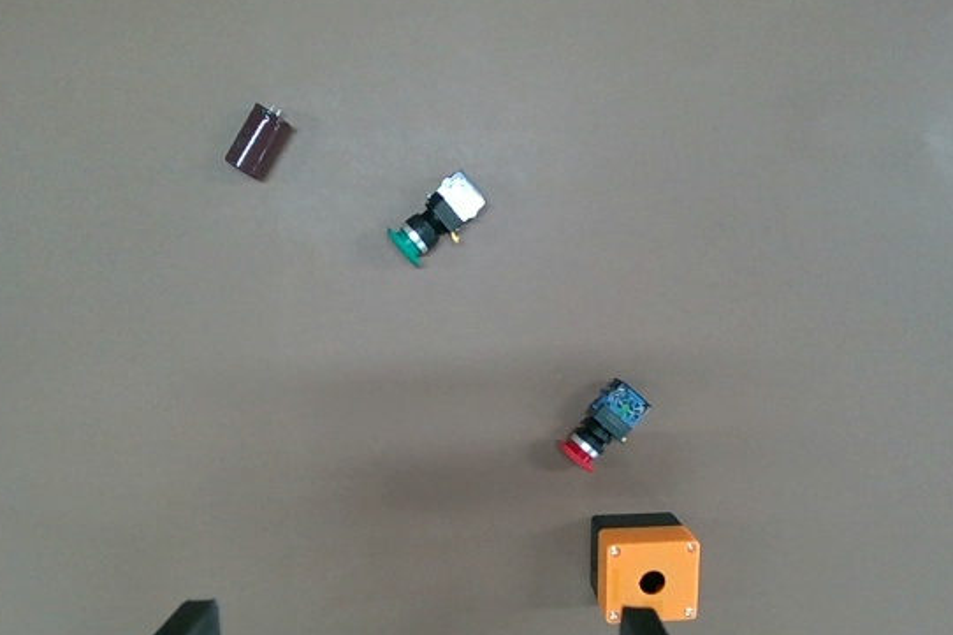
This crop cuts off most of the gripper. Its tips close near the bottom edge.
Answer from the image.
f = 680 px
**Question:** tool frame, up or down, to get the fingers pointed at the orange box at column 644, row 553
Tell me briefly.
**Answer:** Go down.

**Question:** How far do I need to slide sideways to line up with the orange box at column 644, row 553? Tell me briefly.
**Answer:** Estimate: 15.7cm right.

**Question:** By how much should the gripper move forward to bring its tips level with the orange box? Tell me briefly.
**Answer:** Close to 37.9cm.

